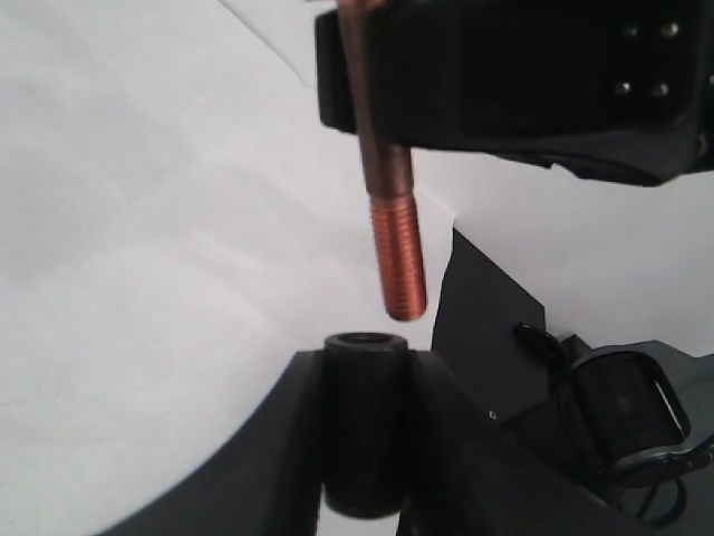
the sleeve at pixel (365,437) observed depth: 4.1 in
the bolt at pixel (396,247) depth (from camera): 4.9 in
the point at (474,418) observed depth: 3.4 in
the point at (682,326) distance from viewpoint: 27.2 in
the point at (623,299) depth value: 27.4 in
